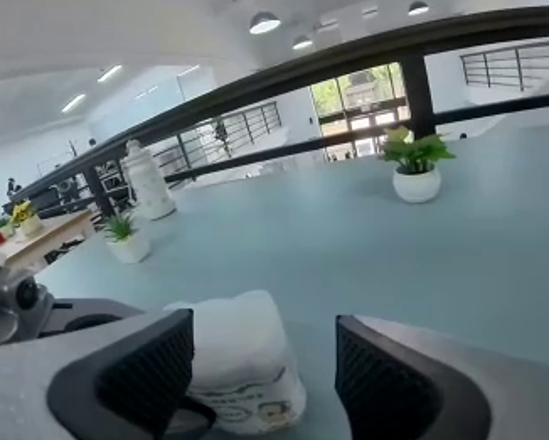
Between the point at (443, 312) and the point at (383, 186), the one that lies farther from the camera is the point at (383, 186).
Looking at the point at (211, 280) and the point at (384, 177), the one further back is the point at (384, 177).
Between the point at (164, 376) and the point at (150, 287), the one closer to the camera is the point at (164, 376).
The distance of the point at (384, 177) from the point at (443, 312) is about 0.290 m.
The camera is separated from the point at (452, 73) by 4.484 m.
